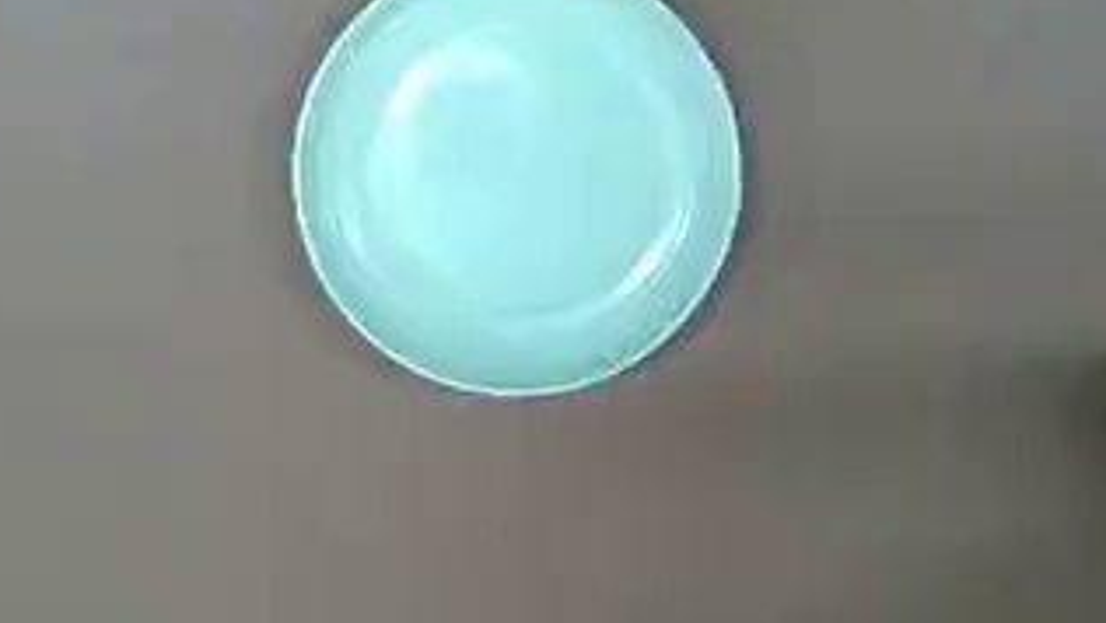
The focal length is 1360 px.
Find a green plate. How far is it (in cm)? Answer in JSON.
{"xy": [516, 131], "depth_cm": 61.9}
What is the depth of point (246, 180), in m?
0.64
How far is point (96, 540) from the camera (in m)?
0.66
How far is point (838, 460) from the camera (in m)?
0.64
